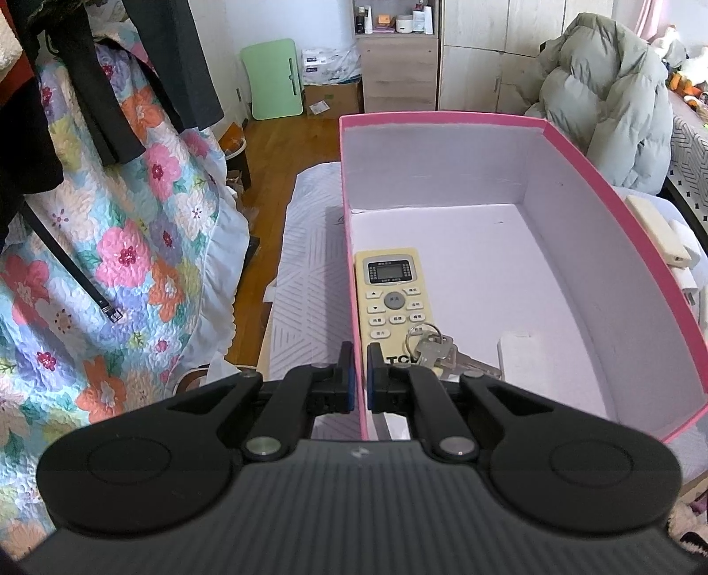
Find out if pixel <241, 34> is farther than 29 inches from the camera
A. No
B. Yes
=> B. Yes
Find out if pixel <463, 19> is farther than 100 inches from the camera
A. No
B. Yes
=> A. No
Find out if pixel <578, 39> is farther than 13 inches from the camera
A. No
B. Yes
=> B. Yes
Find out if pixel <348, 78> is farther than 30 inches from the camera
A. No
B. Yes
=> B. Yes
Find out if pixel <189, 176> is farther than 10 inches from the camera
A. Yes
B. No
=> A. Yes
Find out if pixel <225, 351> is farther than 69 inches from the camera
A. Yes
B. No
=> B. No
